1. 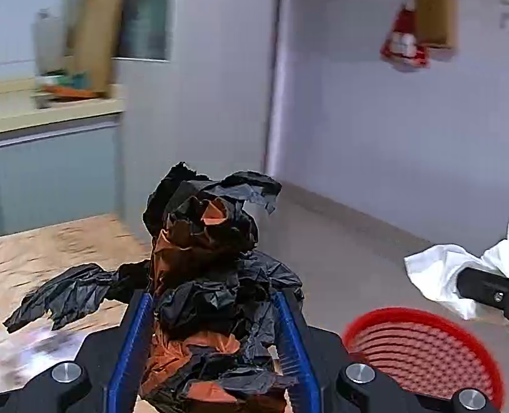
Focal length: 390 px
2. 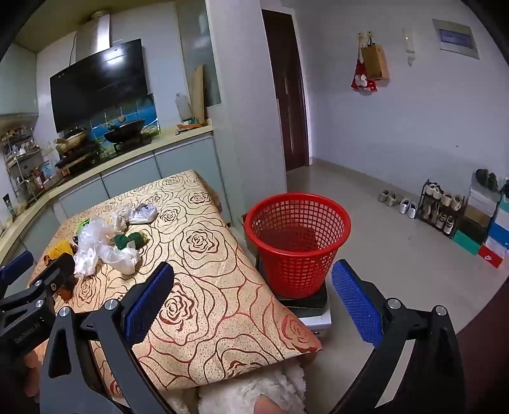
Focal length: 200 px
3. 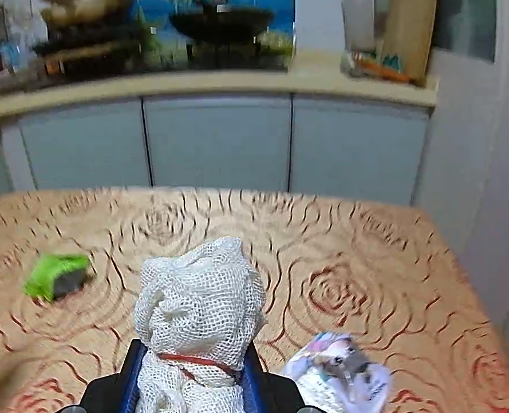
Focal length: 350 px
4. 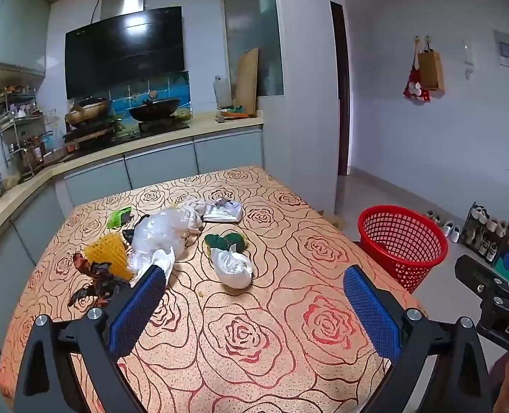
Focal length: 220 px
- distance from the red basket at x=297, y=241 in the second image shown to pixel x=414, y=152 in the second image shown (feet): 5
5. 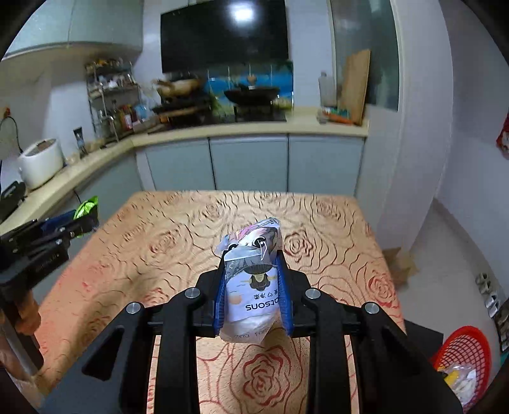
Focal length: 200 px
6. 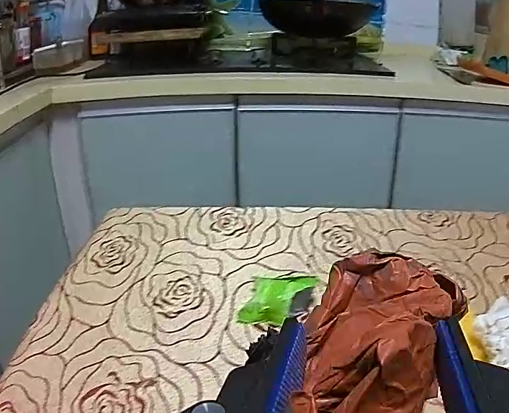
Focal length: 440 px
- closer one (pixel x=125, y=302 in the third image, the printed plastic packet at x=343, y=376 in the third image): printed plastic packet at x=343, y=376 in the third image
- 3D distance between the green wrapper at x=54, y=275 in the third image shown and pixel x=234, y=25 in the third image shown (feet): 3
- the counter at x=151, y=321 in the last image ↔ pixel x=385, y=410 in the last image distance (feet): 1
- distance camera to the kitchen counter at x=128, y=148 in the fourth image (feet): 3
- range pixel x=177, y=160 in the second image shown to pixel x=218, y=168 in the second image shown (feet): 1
